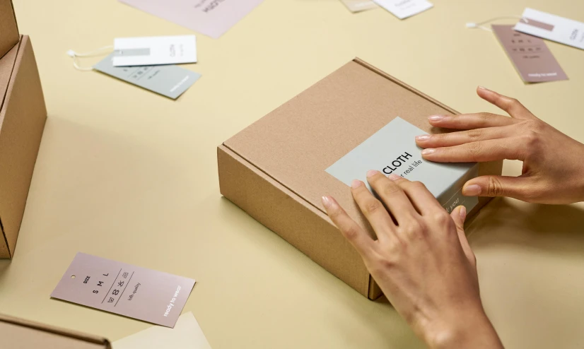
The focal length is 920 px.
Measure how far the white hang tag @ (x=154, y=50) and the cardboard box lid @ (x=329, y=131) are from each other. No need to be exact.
10 in
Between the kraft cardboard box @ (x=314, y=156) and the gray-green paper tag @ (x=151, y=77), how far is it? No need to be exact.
9 in
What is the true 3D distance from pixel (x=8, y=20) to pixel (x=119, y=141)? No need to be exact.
5 in
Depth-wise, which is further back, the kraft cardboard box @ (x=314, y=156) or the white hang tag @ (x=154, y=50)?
the white hang tag
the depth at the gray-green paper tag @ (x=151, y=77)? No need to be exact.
34 in
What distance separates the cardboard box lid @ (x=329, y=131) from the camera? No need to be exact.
29 in
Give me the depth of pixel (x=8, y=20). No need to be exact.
29 in
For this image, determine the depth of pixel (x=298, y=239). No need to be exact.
28 in
